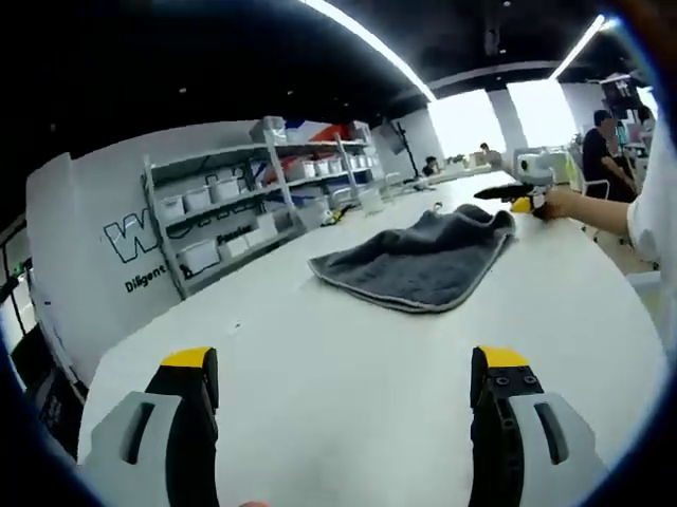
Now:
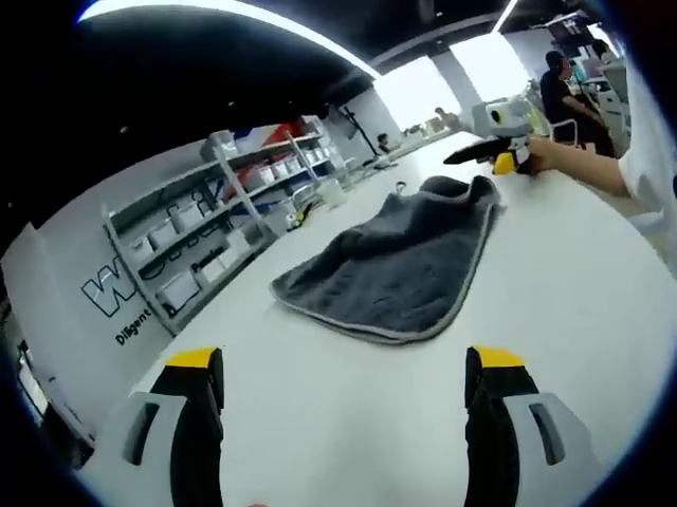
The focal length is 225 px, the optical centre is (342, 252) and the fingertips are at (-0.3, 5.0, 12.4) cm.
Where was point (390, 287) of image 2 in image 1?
[419, 276]
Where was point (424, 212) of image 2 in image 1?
[455, 228]
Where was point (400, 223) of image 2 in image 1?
[433, 233]
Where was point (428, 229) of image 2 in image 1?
[456, 241]
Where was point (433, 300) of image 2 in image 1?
[450, 287]
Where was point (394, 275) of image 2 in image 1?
[422, 268]
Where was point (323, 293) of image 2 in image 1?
[360, 274]
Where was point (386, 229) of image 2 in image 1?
[421, 236]
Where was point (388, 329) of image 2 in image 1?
[413, 301]
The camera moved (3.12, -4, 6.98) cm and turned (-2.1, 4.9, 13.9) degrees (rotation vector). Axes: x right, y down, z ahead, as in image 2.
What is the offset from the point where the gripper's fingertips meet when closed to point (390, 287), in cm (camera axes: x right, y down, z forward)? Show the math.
Match in image 1: (419, 276)
Lens distortion: small
Without the rotation = (419, 276) rotated by (2.1, -4.9, -13.9) degrees = (401, 251)
Shift in y = 251 - 287 = -36 px
Pixels from centre = 251 - 252 = -1 px
Depth = (focal length * move down - pixels from centre * move ahead) / shift = (225 * (-4) - (-1) * 6.98) / (-36) = (-900 - (-6.98)) / (-36) = -893.02 / (-36) = 24.8 cm
Right of the camera ~ 5.4 cm
Down from the camera ~ 4.0 cm
Offset = (right, down, depth) - fingertips = (5.4, 4.0, 24.8) - (-0.3, 5.0, 12.4) = (5.7, -1.0, 12.4) cm
Would closing now pinch that exact spot? no
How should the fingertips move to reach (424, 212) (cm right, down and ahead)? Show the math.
Match in image 1: (455, 228)
Lens distortion: too large to triangulate
Depth by eye ~ 28.2 cm
Right of the camera ~ 10.9 cm
Down from the camera ~ -5.3 cm
Offset = (right, down, depth) - fingertips = (10.9, -5.3, 28.2) - (-0.3, 5.0, 12.4) = (11.2, -10.3, 15.8) cm
Would closing now pinch that exact spot? no
